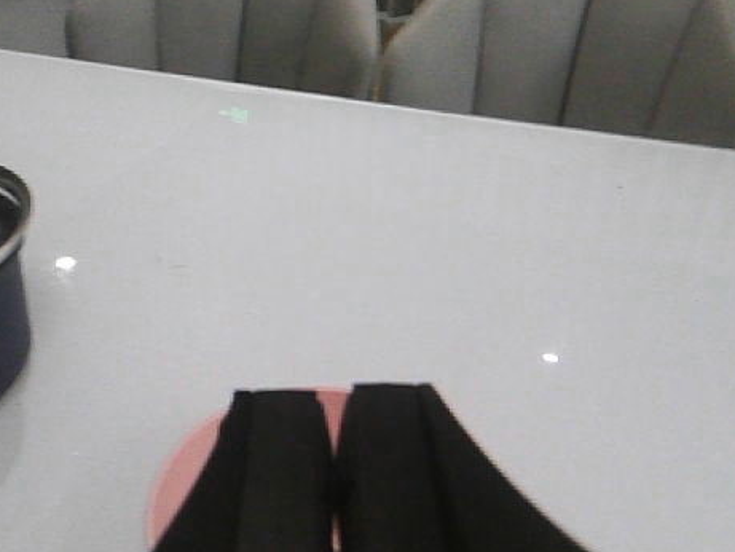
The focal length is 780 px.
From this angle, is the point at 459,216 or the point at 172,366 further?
the point at 459,216

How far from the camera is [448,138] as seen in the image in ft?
2.676

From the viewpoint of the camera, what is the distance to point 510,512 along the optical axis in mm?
86

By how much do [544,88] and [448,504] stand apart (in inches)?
43.23

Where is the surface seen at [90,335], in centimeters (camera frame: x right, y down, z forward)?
(-17.8, 3.8, 49.6)

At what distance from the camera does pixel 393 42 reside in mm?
1067

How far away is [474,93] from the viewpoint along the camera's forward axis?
1.122 m

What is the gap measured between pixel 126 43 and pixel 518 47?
589mm

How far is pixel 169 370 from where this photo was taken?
47.2 centimetres

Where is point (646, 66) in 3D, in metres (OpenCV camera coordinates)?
(0.365, -0.276, 1.048)

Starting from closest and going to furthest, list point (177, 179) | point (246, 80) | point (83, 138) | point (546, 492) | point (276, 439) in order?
point (276, 439), point (546, 492), point (177, 179), point (83, 138), point (246, 80)

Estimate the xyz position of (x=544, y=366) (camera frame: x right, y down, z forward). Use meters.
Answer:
(0.110, 0.056, 0.506)

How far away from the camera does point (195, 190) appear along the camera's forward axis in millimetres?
682

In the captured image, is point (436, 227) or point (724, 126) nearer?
point (436, 227)

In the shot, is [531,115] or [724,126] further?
[531,115]

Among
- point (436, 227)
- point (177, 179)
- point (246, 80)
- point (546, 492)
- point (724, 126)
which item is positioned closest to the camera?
point (546, 492)

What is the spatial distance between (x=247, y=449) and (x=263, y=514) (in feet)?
0.043

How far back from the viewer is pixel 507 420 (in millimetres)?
462

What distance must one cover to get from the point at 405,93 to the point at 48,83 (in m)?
0.465

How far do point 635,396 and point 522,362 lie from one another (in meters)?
0.067

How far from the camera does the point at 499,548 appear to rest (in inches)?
3.12

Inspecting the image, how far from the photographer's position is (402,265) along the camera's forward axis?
23.47 inches

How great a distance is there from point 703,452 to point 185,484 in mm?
282
